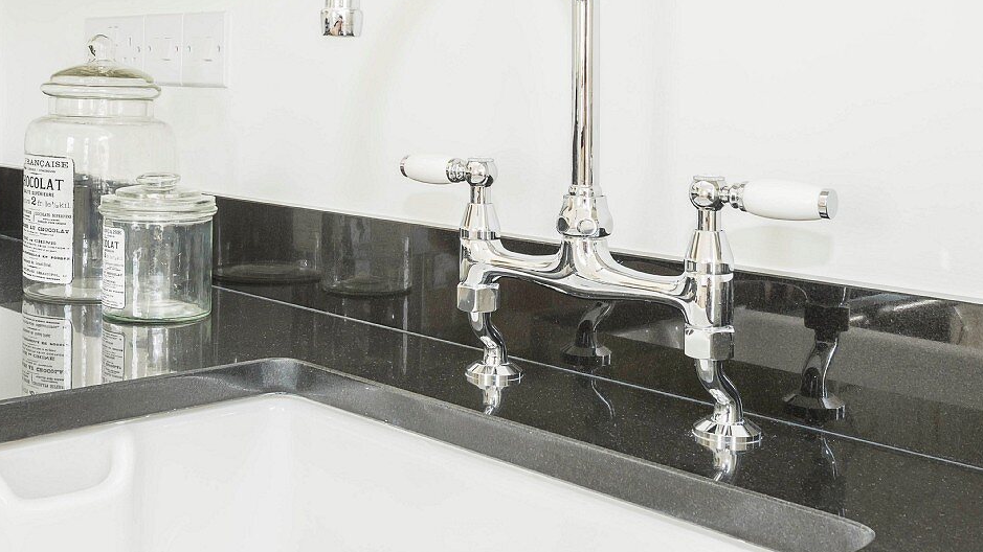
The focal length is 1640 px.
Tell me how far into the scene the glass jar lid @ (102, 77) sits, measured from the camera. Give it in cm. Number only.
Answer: 151.1
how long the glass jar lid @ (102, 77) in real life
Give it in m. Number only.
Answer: 0.109
